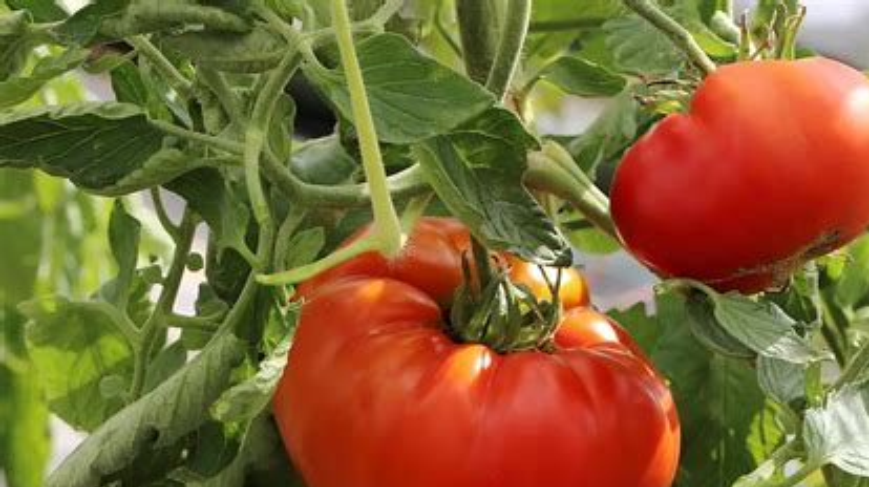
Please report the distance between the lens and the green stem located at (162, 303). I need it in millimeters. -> about 572 millimeters
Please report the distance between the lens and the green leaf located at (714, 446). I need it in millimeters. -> about 637 millimeters
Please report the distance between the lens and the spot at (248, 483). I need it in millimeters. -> about 640 millimeters
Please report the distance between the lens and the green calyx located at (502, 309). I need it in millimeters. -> about 569 millimeters
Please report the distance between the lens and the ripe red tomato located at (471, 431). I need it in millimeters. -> about 531 millimeters
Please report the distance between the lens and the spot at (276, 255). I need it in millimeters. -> about 525 millimeters
